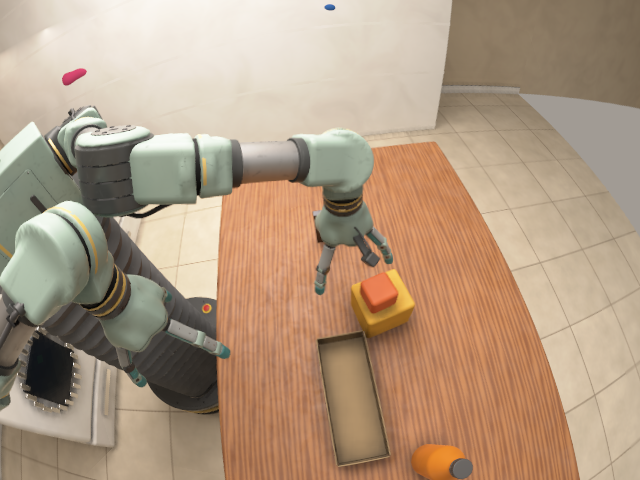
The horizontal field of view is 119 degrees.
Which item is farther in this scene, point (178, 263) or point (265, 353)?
point (178, 263)

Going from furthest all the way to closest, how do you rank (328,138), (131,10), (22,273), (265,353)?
(131,10)
(265,353)
(328,138)
(22,273)

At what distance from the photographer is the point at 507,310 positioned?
0.666m

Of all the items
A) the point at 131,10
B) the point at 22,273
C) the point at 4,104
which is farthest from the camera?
the point at 4,104

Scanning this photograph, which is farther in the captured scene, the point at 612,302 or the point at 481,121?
the point at 481,121

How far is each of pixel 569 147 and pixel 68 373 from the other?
13.561ft

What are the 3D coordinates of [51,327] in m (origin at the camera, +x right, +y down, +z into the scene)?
(-0.579, 0.189, 0.467)

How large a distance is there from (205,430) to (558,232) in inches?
97.23

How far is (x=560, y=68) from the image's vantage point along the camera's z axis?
253.3cm

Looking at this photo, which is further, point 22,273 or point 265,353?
point 265,353

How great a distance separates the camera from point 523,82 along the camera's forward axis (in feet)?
8.953

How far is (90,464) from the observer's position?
105.5 centimetres

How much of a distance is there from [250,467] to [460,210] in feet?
2.884

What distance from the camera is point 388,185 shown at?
3.105 ft

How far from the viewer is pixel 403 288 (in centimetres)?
62.8

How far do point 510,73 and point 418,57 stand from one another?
5.613 ft

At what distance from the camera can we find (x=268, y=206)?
93.5 cm

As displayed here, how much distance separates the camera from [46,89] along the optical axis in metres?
1.446

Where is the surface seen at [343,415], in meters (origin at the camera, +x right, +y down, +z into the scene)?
(0.048, 0.361, 0.563)

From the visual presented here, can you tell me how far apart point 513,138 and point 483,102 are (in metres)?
0.646

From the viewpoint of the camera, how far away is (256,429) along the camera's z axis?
56.5 centimetres

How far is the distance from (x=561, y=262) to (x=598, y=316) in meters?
0.444

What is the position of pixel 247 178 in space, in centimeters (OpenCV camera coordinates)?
(-7.9, -6.7, 32.5)
